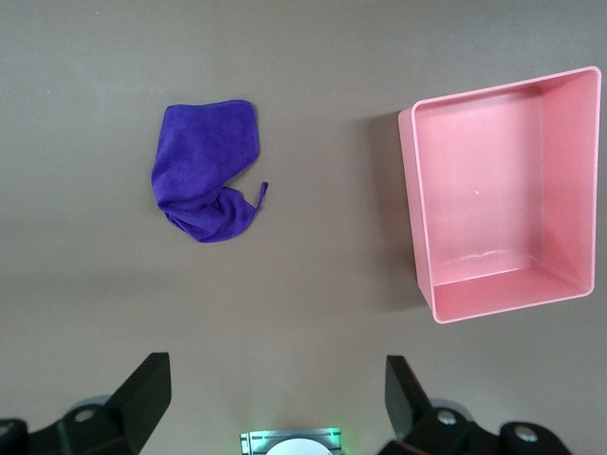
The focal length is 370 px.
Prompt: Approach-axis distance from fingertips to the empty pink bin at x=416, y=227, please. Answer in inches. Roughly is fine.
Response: about 16 inches

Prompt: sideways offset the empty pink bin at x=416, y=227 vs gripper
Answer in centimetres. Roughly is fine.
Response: right by 18 centimetres

